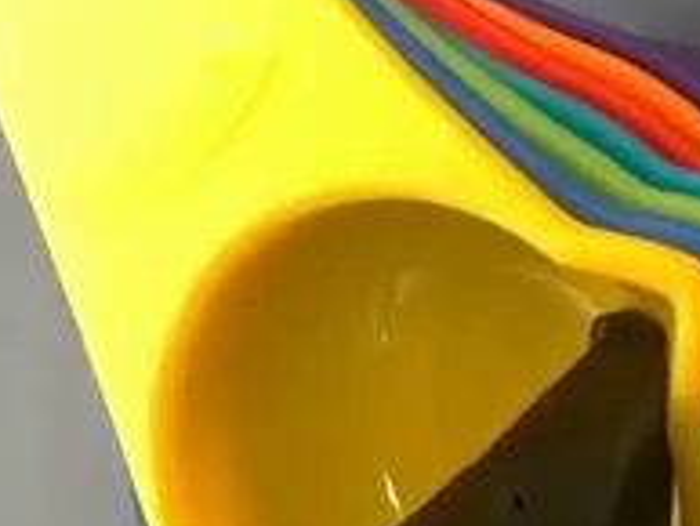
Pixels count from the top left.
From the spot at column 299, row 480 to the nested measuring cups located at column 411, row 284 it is 2.0 cm.
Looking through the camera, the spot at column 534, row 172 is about 8.7 cm away.
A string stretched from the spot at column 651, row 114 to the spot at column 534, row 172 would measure 1.2 cm.
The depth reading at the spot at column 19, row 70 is 11.6 cm.
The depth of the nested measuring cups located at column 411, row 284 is 10.7 cm.
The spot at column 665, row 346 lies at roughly 9.3 cm from the camera.
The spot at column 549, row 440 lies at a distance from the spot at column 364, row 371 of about 3.3 cm.
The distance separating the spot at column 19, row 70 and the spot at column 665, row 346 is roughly 6.3 cm.
